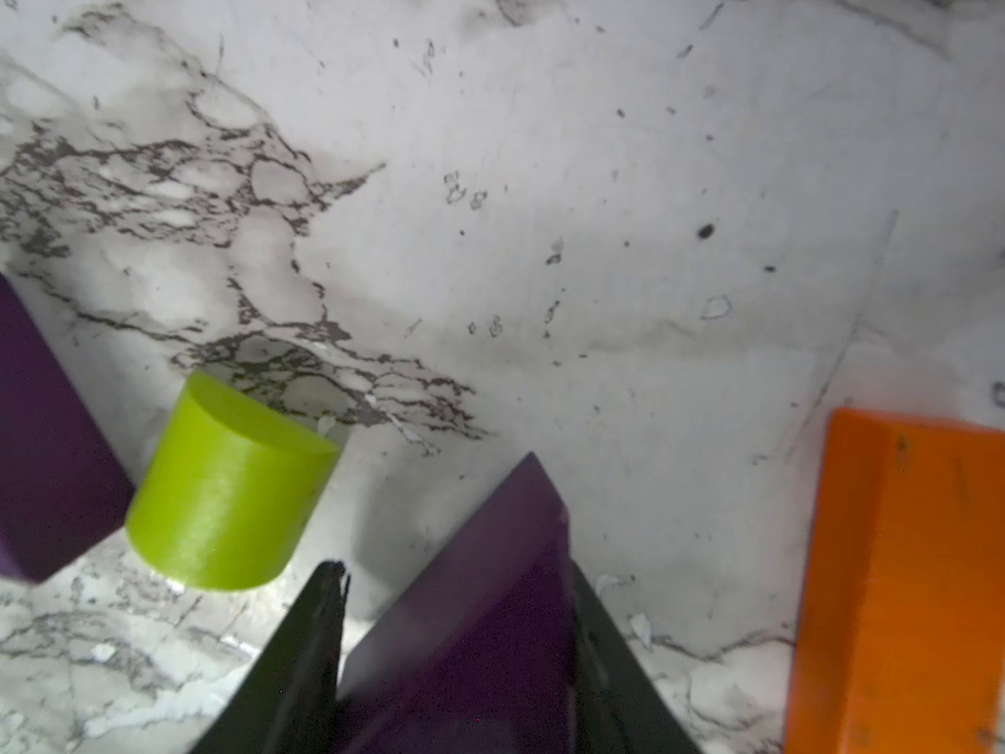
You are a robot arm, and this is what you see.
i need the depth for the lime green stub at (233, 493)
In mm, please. It's about 89 mm away.
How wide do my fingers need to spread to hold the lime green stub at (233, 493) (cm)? Something like 3.2 cm.
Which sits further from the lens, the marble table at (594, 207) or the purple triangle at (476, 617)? That's the marble table.
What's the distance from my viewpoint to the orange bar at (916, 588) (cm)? It's about 8.9 cm away.
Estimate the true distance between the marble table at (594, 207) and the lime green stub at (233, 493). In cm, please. Close to 8.9 cm.
